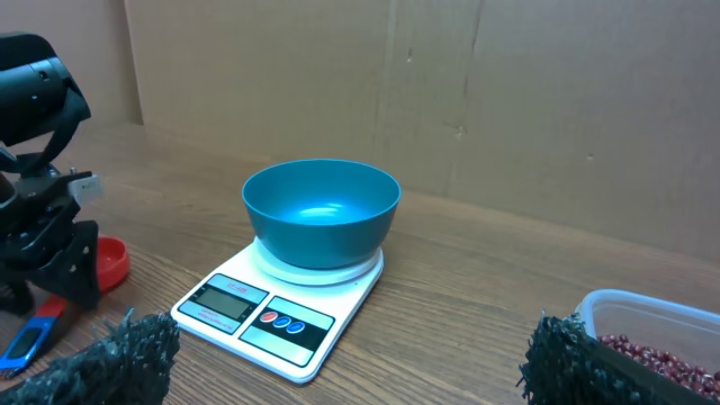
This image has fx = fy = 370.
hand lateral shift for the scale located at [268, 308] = 8.3 centimeters left.
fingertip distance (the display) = 28.8 centimeters.
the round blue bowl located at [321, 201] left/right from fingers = 4.8 centimeters left.
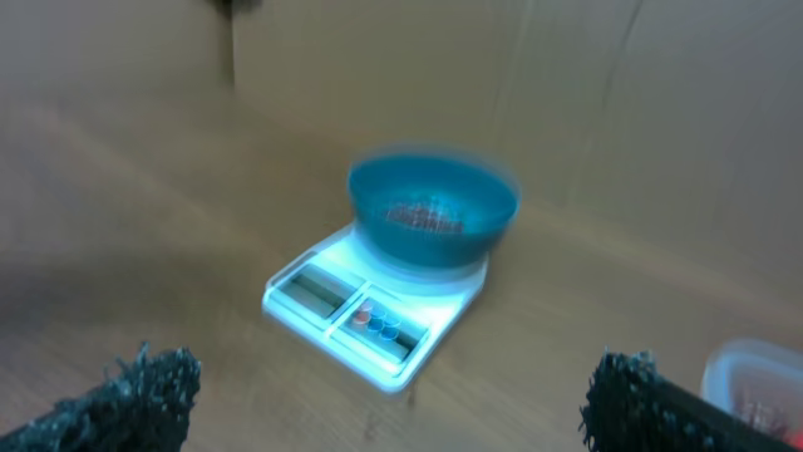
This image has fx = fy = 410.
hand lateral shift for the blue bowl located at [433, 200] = 3.9 centimeters right.
